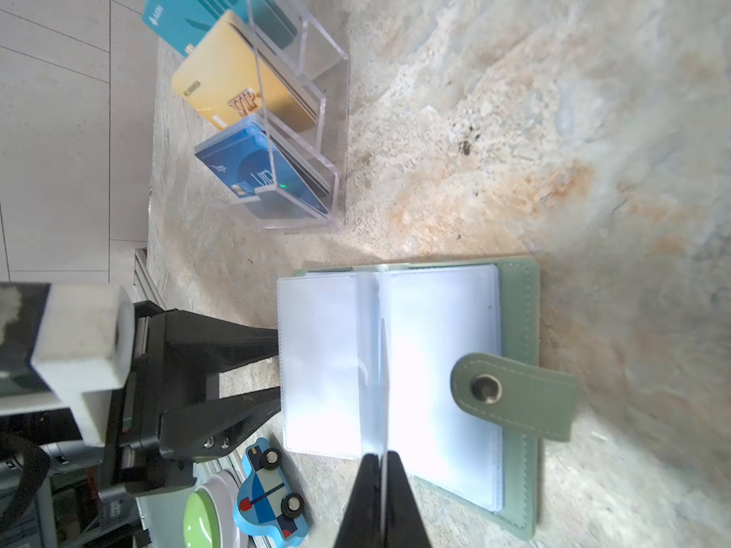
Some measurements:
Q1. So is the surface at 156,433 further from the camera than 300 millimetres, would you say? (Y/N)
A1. N

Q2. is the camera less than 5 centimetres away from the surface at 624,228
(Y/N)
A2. N

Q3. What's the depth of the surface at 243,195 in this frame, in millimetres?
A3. Depth: 229 millimetres.

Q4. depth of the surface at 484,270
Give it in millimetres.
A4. Looks like 125 millimetres.

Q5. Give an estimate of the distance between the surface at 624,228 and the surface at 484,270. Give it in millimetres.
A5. Roughly 46 millimetres.

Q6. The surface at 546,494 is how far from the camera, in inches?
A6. 4.4 inches, roughly.

